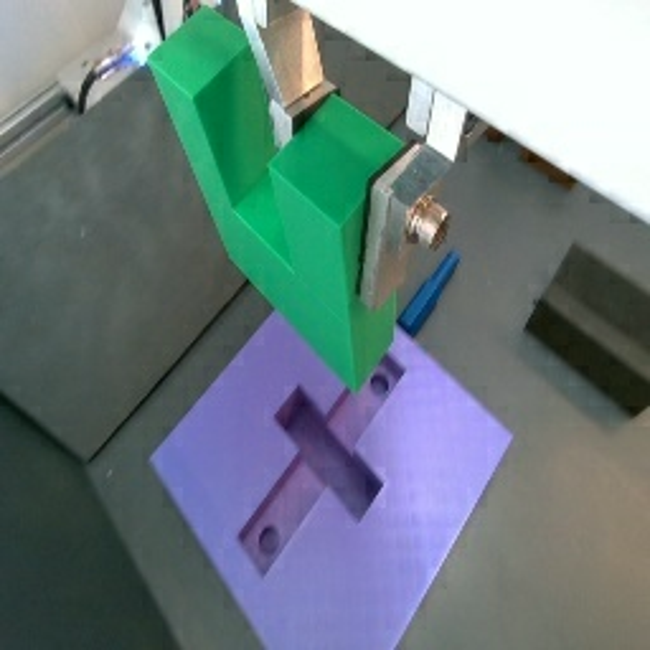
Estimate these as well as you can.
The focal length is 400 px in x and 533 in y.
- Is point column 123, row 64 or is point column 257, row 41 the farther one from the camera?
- Point column 123, row 64
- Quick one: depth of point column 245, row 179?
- 18.4 centimetres
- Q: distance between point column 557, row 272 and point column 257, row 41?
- 43.6 centimetres
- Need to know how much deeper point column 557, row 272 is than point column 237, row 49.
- 29.4 centimetres
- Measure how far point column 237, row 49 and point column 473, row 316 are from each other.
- 37.0 centimetres
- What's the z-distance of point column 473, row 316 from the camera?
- 45.0 centimetres
